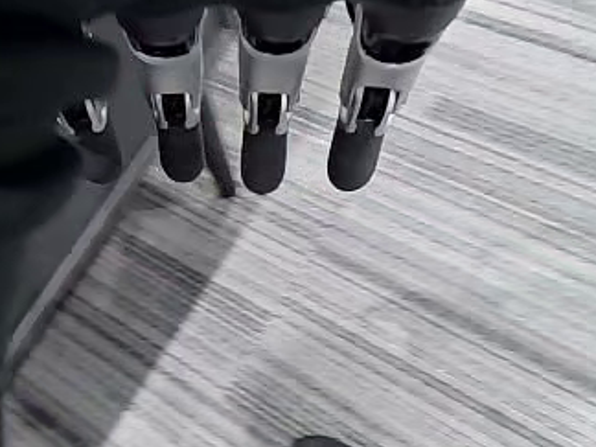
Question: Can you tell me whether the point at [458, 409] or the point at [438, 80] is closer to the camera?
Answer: The point at [458, 409]

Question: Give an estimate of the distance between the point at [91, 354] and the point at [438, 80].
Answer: Around 49.6cm

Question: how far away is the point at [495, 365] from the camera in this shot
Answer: Around 56.7cm

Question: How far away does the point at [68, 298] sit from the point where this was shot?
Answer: Around 64.0cm

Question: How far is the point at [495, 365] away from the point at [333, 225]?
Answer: Around 21.4cm

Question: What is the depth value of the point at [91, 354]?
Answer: Around 60.9cm

